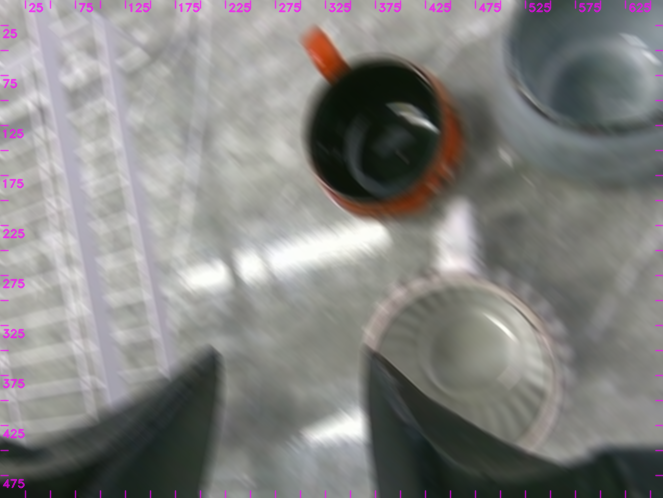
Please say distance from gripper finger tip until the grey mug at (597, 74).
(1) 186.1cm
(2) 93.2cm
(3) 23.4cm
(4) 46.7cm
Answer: 3
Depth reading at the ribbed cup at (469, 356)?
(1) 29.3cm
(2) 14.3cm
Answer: 1
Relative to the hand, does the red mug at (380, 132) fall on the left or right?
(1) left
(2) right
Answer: 2
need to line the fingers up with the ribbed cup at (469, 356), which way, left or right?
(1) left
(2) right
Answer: 2
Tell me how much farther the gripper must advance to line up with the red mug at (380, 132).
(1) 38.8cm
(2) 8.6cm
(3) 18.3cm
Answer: 3
